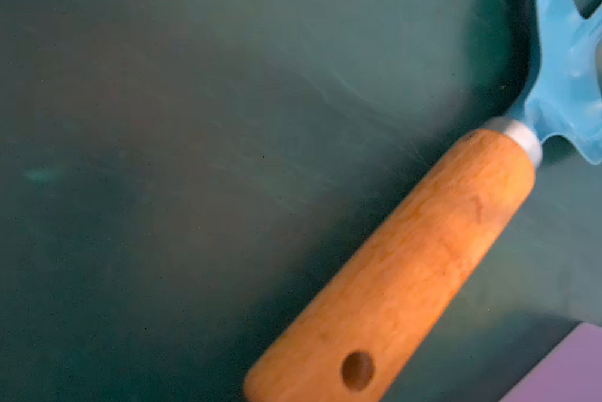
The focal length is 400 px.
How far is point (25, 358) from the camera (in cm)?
6.7
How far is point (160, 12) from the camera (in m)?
0.073
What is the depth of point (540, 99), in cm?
11.0
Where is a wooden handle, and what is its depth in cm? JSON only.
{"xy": [319, 381], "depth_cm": 7.4}
